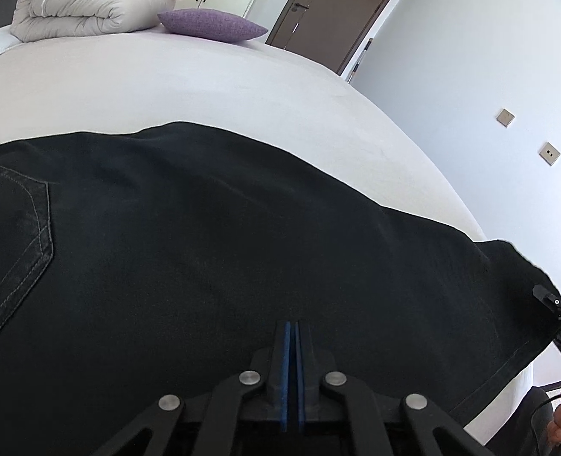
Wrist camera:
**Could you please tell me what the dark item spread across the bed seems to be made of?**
Black woven fabric, like denim

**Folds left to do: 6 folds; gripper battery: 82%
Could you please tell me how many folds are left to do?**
There are 6 folds left to do.

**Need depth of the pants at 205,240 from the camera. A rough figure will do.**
Roughly 14 cm

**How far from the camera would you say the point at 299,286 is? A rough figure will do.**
Roughly 14 cm

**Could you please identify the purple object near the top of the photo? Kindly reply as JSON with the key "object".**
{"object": "pillow"}

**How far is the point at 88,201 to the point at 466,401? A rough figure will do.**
Roughly 28 cm

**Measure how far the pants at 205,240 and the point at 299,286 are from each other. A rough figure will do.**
Roughly 6 cm

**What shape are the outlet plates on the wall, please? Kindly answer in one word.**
Square

